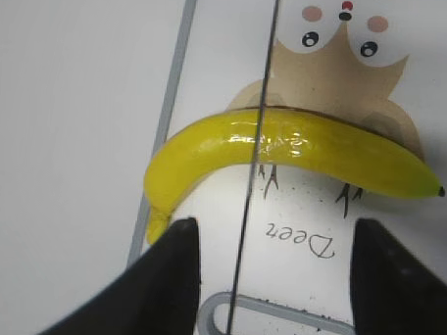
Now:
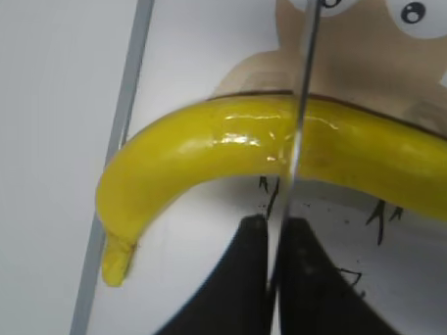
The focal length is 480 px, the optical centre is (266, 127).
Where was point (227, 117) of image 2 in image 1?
[232, 123]
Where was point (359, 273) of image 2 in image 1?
[330, 238]
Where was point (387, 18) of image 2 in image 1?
[350, 53]
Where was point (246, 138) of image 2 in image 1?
[245, 138]
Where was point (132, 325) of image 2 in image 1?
hidden
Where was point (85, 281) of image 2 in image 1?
[135, 242]
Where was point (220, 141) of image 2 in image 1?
[228, 140]
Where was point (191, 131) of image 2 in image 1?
[209, 133]
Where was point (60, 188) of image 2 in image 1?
[118, 174]
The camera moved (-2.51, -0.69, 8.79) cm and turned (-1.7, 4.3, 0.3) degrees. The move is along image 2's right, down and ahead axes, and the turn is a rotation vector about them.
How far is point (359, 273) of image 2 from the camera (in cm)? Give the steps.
Match in image 1: (330, 238)
Lens distortion: small
Corrected for the turn = (330, 238) rotated by (1.7, -4.3, -0.3) degrees = (294, 222)
Disparity in x = 294 - 359 = -65 px
Pixels from centre = 294 - 266 = 28 px
Depth = (focal length · move right - pixels from centre · move ahead) / disparity = (480 · (-2.51) - 28 · 8.79) / (-65) = (-1204.8 - 246.12) / (-65) = -1450.92 / (-65) = 22.3 cm
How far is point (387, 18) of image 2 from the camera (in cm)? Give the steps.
Match in image 1: (350, 53)
Lens distortion: small
Corrected for the turn = (350, 53) rotated by (1.7, -4.3, -0.3) degrees = (313, 39)
Disparity in x = 313 - 387 = -74 px
Pixels from centre = 313 - 266 = 47 px
Depth = (focal length · move right - pixels from centre · move ahead) / disparity = (480 · (-2.51) - 47 · 8.79) / (-74) = (-1204.8 - 413.13) / (-74) = -1617.93 / (-74) = 21.9 cm
